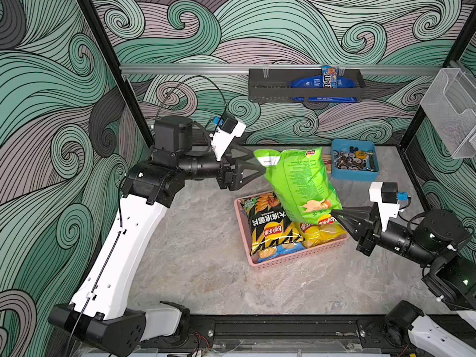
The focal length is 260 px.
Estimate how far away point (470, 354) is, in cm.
53.7
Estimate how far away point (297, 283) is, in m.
0.844
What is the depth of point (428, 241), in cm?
45.0
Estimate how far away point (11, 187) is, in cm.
58.2
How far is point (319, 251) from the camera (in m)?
0.882
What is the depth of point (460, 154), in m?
0.811
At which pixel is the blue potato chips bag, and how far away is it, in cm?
(283, 250), 86.0 cm
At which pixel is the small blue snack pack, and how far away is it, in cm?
(329, 74), 92.5 cm
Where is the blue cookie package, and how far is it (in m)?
(311, 81), 0.947 m
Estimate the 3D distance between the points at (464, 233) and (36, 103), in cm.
95.0
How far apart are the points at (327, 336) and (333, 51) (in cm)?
91.6
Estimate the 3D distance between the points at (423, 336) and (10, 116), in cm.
104.6
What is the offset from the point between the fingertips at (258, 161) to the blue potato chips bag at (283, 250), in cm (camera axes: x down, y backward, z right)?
28.5, -25.2, 7.5
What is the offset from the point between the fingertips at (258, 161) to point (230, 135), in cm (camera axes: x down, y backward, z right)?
-5.0, 8.1, -5.4
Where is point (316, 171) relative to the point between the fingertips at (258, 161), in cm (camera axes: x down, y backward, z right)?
2.0, 10.0, 11.4
